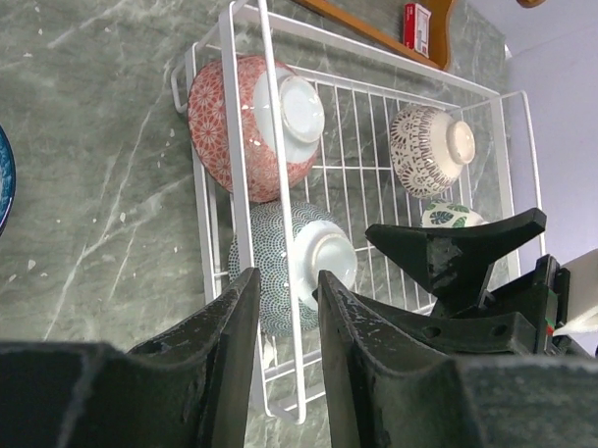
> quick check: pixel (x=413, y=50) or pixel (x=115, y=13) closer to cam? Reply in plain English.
In the comparison between pixel (x=413, y=50) and pixel (x=115, y=13), the closer to the camera is pixel (x=115, y=13).
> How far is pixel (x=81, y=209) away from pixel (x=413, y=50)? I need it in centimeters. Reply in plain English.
A straight line from pixel (x=81, y=209) to pixel (x=413, y=50) would be 47.1 cm long.
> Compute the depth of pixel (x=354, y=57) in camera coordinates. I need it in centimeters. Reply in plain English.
The depth of pixel (x=354, y=57) is 48.4 cm.
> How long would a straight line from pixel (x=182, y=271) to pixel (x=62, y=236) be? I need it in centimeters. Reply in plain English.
The real-world distance between pixel (x=182, y=271) and pixel (x=62, y=236) is approximately 9.2 cm.
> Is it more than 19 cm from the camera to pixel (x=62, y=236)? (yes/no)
yes
